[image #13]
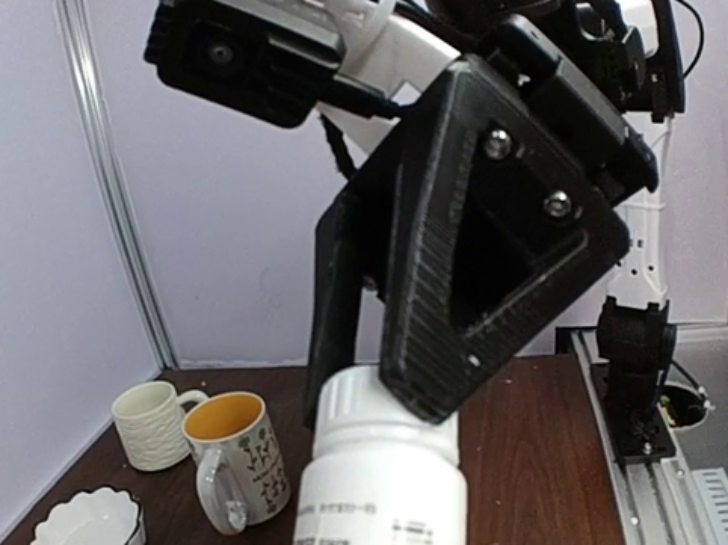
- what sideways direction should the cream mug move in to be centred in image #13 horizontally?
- right
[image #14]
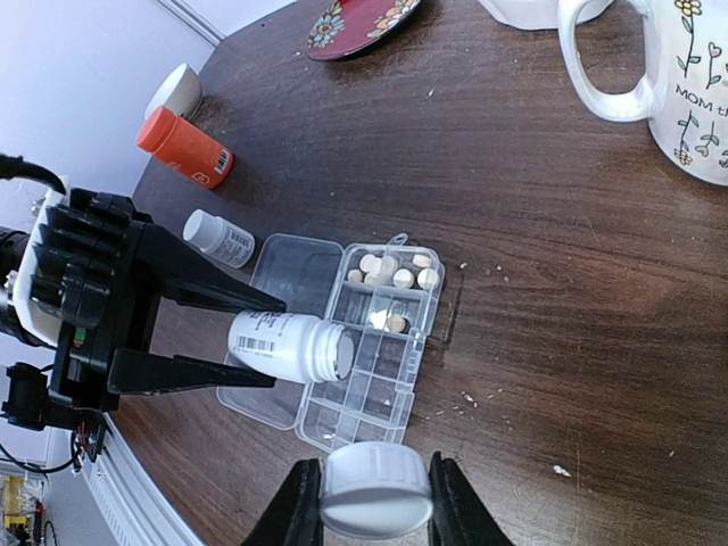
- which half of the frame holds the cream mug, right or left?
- right
